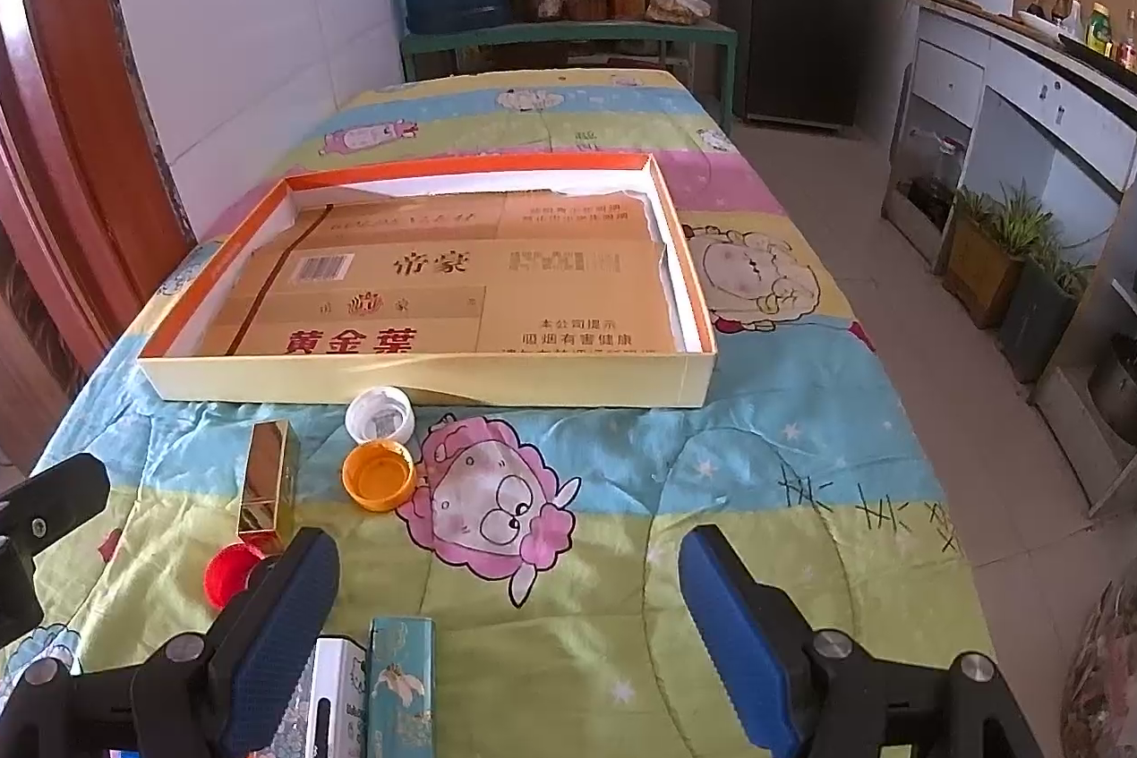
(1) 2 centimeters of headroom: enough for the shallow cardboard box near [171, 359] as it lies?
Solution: No
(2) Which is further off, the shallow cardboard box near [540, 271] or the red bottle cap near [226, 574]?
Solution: shallow cardboard box
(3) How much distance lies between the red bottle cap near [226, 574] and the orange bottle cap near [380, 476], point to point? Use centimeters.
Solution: 8
